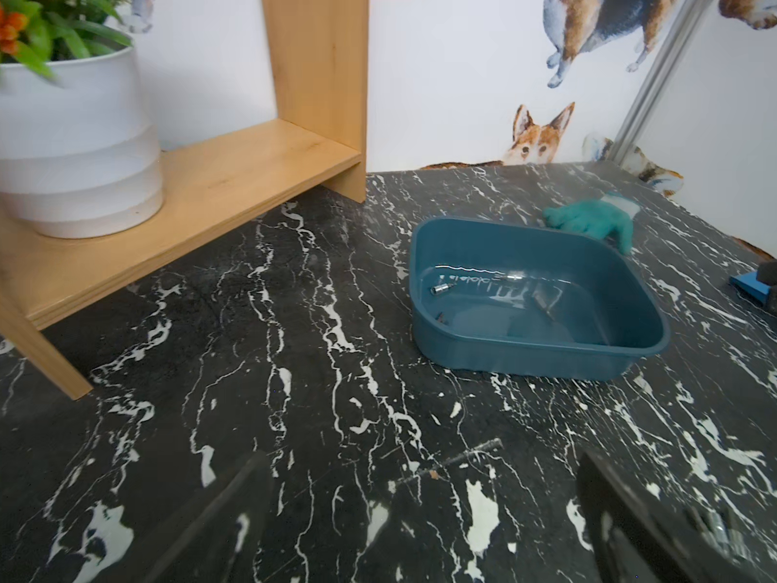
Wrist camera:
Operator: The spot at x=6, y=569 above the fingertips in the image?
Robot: No.
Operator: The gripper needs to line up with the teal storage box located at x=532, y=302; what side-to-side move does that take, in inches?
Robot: The left/right gap between the gripper fingers and the teal storage box located at x=532, y=302 measures 4.9 inches to the right.
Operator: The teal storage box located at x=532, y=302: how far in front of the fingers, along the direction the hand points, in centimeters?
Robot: The forward distance from the fingertips along the approach axis to the teal storage box located at x=532, y=302 is 27.3 centimeters.
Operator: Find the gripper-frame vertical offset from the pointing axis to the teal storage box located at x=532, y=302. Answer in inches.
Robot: In the gripper's own frame, the vertical correction needed to align with the teal storage box located at x=532, y=302 is 4.1 inches down.
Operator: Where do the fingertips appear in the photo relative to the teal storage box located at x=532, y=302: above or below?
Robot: The fingertips appear below the teal storage box located at x=532, y=302 in the photo.
